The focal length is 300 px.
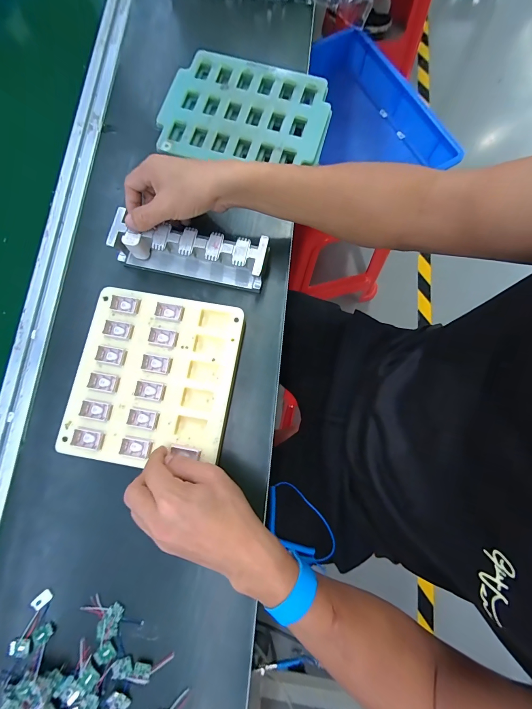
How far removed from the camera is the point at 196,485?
0.27m

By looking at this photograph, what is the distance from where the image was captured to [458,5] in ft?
4.77

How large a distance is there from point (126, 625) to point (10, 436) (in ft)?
0.82

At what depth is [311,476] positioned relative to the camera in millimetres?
426

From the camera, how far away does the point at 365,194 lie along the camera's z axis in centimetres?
30.7

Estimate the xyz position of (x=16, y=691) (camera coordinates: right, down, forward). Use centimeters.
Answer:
(-24.9, 33.6, 30.1)

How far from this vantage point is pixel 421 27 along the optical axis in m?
1.38

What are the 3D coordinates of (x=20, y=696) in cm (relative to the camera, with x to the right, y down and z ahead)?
(-24.3, 33.9, 29.9)

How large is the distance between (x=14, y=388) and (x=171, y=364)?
0.20 metres

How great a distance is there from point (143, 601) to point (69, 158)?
1.907 feet

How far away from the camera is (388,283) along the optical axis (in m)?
1.10

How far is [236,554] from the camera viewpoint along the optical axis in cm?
25.0

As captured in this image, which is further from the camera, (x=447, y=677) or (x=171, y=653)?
(x=171, y=653)

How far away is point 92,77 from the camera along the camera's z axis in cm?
47.1

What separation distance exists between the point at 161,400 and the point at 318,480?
243mm

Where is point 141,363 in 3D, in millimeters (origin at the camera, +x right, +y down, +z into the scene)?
(-144, 11, 350)

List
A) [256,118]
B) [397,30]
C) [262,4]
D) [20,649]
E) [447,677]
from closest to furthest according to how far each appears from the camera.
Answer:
[447,677]
[20,649]
[256,118]
[262,4]
[397,30]

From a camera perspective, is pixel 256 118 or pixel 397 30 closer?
pixel 256 118

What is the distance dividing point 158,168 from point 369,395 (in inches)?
14.24

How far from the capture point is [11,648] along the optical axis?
0.32 m

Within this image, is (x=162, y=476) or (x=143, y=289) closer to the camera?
(x=162, y=476)

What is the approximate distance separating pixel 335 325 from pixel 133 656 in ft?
1.59

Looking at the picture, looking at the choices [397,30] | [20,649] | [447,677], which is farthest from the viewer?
[397,30]
